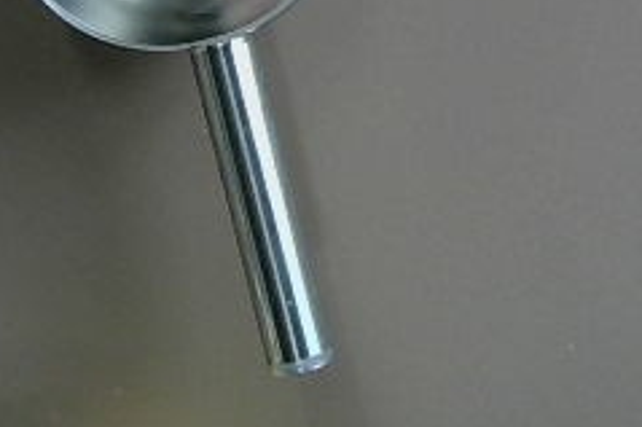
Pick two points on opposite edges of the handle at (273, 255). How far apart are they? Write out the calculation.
Real size ≈ 9.3 cm
Edge pixels: (220, 44), (303, 372)
Apparent size = √((303 - 220)² + (372 - 44)²) = 338 px
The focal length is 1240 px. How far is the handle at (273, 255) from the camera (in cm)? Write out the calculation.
Depth = focal length × real size / apparent size = 1240 × 9.3 / 338 = 34.1 cm
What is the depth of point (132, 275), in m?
0.399
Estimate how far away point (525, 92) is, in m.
0.390
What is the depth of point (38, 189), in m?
0.394
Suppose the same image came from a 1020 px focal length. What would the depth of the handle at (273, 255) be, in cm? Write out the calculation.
Depth = focal length × real size / apparent size = 1020 × 9.3 / 338 = 28.1 cm
